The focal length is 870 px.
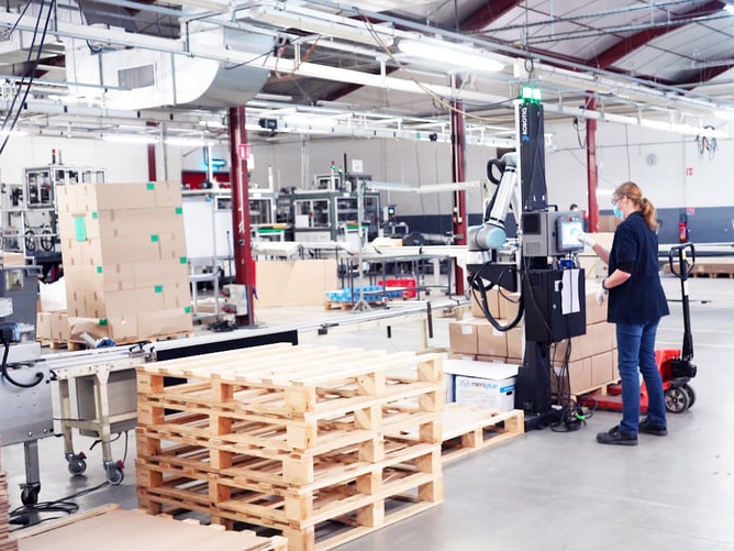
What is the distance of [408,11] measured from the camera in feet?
46.4

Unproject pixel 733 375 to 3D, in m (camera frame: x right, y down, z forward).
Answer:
(3.56, 0.97, 8.41)

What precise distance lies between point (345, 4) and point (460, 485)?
13.1ft

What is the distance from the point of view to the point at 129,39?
765 centimetres

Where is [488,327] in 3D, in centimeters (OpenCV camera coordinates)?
(100, 43, 719)

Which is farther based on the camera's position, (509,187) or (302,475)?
(509,187)

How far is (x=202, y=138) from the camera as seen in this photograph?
1880 cm

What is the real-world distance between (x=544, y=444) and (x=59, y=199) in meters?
4.29

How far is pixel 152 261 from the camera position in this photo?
7.29 m

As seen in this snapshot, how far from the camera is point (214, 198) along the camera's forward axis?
10597 mm

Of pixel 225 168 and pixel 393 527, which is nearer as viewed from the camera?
pixel 393 527

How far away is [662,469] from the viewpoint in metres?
5.42

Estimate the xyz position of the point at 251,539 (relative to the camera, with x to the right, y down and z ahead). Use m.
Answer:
(-0.52, 1.19, 3.95)

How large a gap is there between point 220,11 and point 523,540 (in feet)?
15.3

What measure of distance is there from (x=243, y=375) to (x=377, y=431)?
2.51 ft

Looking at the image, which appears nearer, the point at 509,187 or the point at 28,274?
the point at 509,187

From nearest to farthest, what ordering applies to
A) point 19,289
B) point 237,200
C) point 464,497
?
point 464,497
point 19,289
point 237,200

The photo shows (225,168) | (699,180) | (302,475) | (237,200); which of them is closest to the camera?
(302,475)

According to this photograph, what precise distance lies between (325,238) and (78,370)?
1542 cm

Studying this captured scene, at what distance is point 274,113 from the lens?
15.9 meters

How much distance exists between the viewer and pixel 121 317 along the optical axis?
23.4 ft

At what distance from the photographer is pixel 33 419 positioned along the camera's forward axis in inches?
197

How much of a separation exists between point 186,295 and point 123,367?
6.31 ft
